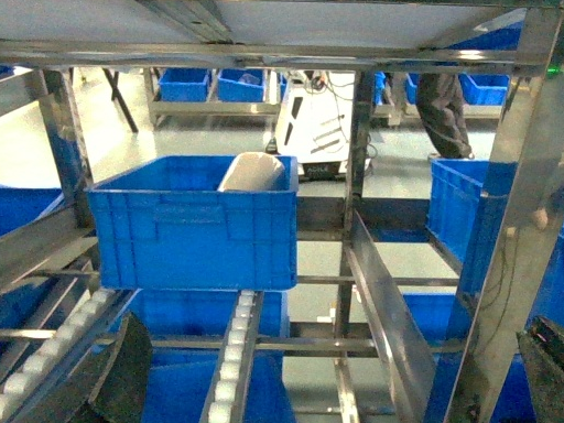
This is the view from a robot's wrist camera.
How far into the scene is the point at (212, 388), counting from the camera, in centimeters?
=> 50.4 centimeters
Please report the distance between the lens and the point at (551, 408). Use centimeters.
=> 8.6 centimeters
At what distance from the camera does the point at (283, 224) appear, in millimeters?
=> 676 millimeters
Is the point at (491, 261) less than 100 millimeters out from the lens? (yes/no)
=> No
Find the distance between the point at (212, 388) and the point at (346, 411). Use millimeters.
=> 641 millimeters
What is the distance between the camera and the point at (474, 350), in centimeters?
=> 31.2 centimeters
